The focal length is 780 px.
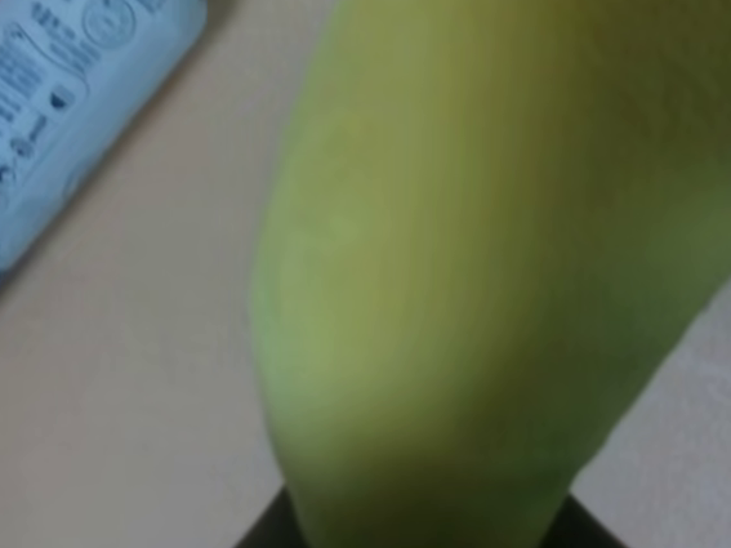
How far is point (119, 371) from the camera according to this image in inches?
10.91

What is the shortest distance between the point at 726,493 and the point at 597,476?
0.048 meters

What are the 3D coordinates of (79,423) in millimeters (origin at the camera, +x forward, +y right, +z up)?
(278, -100, -52)

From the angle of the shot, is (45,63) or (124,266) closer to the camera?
(45,63)

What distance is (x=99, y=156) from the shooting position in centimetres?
25.1

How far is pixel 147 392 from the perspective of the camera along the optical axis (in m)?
0.278

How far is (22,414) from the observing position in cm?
27.7

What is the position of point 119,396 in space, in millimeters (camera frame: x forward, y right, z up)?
(278, -86, -43)

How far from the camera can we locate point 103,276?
275mm

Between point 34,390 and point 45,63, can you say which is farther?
point 34,390

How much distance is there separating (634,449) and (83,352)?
0.655 feet

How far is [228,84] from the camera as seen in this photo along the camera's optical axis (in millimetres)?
271

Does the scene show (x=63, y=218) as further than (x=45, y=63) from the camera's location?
Yes

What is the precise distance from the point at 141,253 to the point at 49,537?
0.105 meters

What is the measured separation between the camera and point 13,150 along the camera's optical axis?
0.227 meters

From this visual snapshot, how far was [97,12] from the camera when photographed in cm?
22.2

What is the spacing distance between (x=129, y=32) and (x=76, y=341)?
11.0 centimetres

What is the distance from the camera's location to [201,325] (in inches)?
10.89

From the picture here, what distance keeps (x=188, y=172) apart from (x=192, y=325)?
0.054m

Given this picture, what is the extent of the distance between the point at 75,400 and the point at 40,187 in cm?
8.1

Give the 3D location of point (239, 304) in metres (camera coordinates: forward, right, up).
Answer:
(0.276, -0.044, -0.011)
